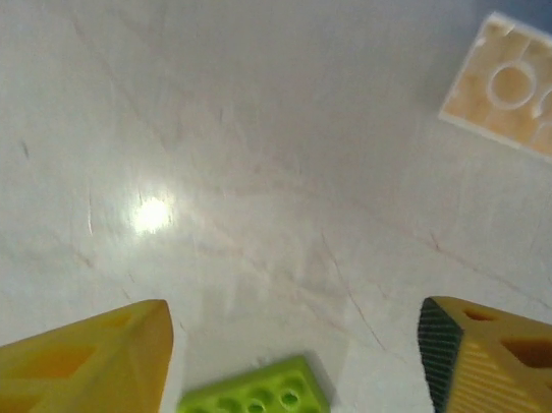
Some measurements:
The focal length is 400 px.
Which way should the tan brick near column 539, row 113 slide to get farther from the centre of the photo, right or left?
Right
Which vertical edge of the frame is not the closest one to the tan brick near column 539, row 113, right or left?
Left
